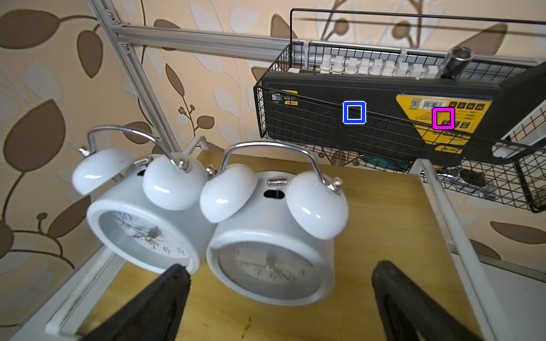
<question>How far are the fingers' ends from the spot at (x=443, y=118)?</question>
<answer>22.7 cm.</answer>
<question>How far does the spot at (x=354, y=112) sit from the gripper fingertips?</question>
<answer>19.5 cm.</answer>
